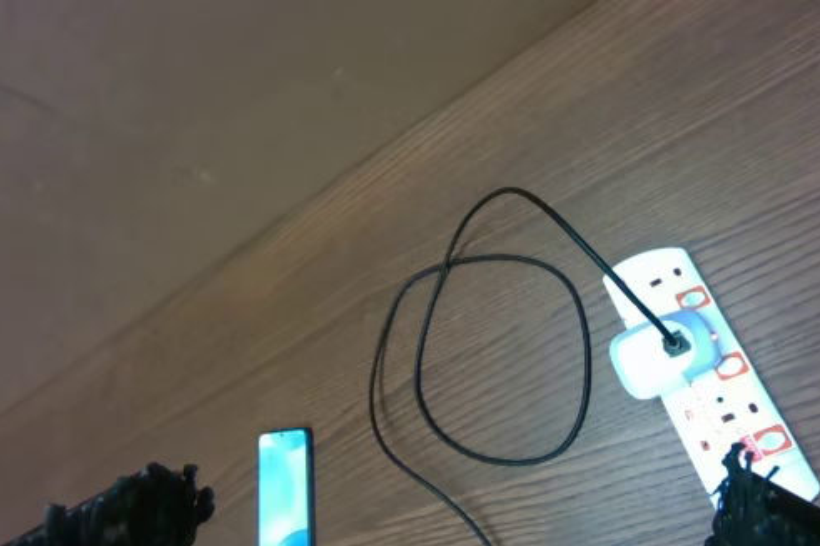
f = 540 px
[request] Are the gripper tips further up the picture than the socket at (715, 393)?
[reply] no
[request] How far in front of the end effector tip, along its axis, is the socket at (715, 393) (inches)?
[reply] 9.7 in
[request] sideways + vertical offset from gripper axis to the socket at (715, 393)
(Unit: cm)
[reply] 17.7 cm to the right, 14.6 cm down
